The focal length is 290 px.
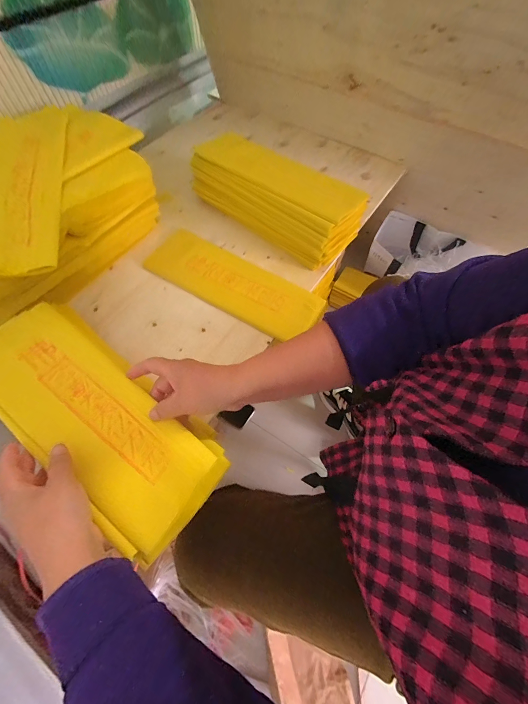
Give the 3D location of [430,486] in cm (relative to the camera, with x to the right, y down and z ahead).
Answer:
(10.9, 8.8, 19.1)

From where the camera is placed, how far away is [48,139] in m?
0.518

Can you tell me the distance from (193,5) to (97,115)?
18.92 inches

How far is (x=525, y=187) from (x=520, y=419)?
77.4cm

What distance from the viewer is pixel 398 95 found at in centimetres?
65.1

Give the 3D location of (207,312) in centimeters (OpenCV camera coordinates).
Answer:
(-10.5, -7.3, 54.8)

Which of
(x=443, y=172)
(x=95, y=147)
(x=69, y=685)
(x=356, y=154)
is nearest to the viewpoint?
(x=69, y=685)

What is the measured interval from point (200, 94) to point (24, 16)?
56.6 cm

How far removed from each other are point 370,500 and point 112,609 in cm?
22.1

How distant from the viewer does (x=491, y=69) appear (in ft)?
1.736

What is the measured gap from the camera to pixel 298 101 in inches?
30.86

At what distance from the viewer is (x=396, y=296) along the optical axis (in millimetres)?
294

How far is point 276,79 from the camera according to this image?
772mm

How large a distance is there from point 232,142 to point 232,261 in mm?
242

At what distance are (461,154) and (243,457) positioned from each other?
0.925m

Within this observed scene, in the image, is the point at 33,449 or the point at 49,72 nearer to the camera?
the point at 33,449

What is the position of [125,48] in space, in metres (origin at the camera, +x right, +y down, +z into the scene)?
(-0.331, -0.728, 0.700)

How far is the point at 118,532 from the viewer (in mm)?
286

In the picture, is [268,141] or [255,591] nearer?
[255,591]

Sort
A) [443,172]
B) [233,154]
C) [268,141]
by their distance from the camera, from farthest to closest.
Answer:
[268,141], [443,172], [233,154]

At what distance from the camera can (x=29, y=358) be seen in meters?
0.383

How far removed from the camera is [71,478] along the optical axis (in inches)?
11.07

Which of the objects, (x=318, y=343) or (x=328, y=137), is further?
(x=328, y=137)
